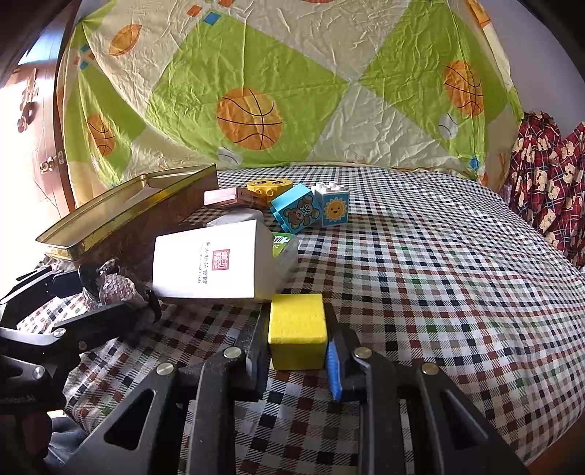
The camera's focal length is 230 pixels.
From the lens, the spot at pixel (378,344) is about eleven centimetres away.
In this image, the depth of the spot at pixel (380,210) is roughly twenty-eight centimetres.
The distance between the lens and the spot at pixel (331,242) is twenty-one centimetres.
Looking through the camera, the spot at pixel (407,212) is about twenty-seven centimetres away.
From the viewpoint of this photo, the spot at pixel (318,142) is forty-seven centimetres away.
